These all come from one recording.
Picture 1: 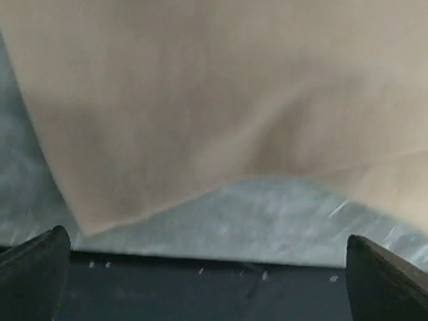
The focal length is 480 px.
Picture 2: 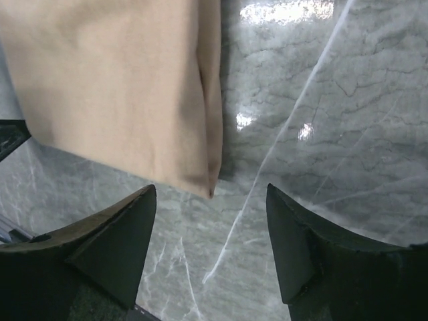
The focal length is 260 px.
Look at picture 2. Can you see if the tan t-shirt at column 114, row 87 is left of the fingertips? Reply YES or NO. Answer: YES
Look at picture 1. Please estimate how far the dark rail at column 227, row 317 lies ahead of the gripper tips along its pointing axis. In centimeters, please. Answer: Along the gripper's pointing direction, the dark rail at column 227, row 317 lies ahead of the fingertips by 1.7 centimetres.
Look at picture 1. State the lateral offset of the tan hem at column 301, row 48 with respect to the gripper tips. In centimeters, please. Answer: Seen from the wrist camera, the tan hem at column 301, row 48 is offset from the fingertips by 3.0 centimetres to the right.
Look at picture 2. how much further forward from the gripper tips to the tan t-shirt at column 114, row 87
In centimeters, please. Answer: The along-axis distance from the fingertips to the tan t-shirt at column 114, row 87 works out to 7.0 centimetres.
